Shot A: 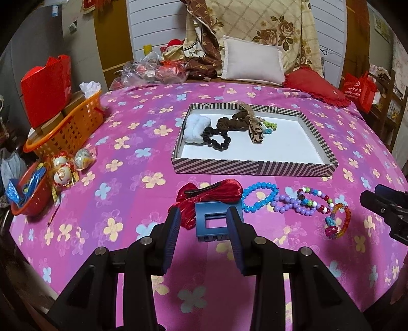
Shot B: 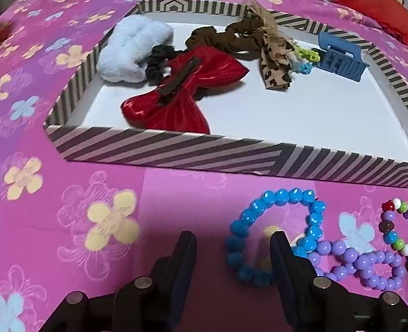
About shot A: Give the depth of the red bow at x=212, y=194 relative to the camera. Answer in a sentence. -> Seen from the camera, the red bow at x=212, y=194 lies at a depth of 20.7 centimetres.
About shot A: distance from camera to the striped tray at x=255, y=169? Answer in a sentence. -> The depth at the striped tray at x=255, y=169 is 25.5 centimetres.
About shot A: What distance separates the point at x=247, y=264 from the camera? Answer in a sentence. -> The camera is separated from the point at x=247, y=264 by 6.3 centimetres.
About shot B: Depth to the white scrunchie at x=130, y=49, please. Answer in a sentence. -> In camera coordinates, the white scrunchie at x=130, y=49 has a depth of 16.9 centimetres.
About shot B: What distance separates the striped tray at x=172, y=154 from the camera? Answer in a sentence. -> From the look of it, the striped tray at x=172, y=154 is 13.5 centimetres from the camera.
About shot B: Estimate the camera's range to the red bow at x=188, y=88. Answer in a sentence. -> Looking through the camera, the red bow at x=188, y=88 is about 16.3 centimetres away.
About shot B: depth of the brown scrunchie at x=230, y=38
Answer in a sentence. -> The range from the camera to the brown scrunchie at x=230, y=38 is 21.2 centimetres.
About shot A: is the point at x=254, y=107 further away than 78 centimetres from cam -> no
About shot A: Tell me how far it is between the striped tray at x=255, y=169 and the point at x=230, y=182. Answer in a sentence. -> The distance separating the striped tray at x=255, y=169 and the point at x=230, y=182 is roughly 6.7 centimetres.
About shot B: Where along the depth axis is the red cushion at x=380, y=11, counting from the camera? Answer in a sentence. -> The distance from the camera to the red cushion at x=380, y=11 is 44.7 centimetres.
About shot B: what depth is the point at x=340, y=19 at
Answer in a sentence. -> In camera coordinates, the point at x=340, y=19 has a depth of 36.8 centimetres.
